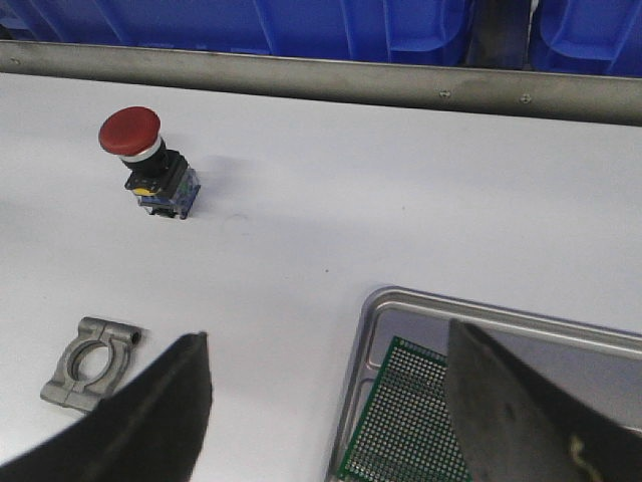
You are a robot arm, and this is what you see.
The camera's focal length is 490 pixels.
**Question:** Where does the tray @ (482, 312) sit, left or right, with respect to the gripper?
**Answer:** Right, judging by the image.

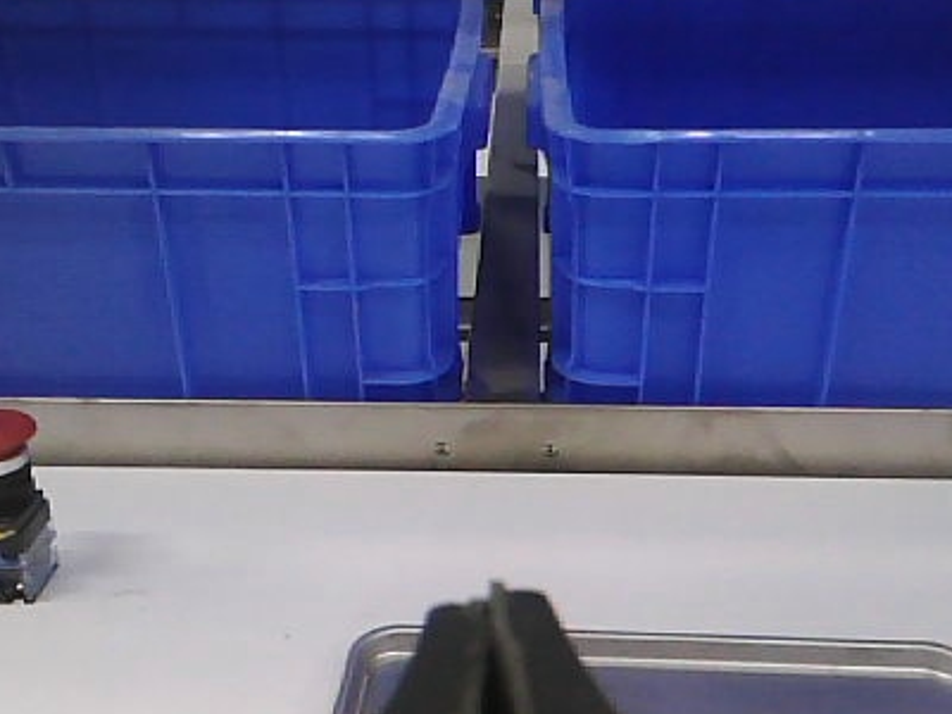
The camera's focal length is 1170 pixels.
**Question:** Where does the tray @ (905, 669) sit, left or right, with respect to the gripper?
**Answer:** Right, judging by the image.

